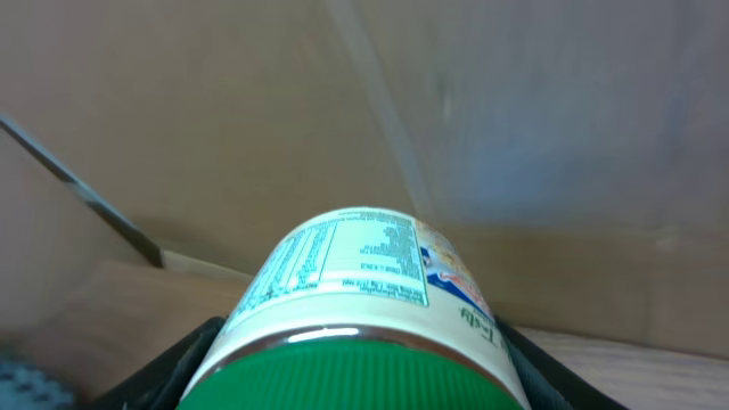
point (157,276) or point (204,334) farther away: point (157,276)
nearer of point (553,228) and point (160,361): point (160,361)
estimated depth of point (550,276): 262 mm
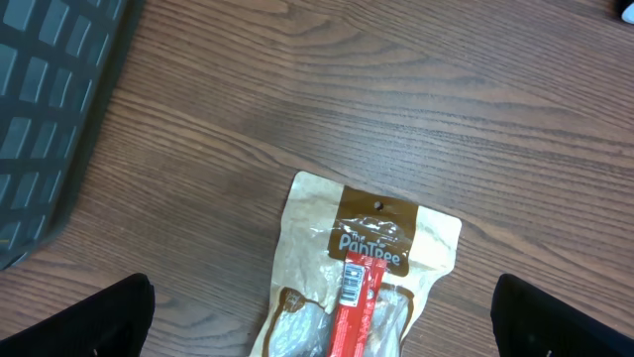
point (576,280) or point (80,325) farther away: point (576,280)
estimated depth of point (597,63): 285 mm
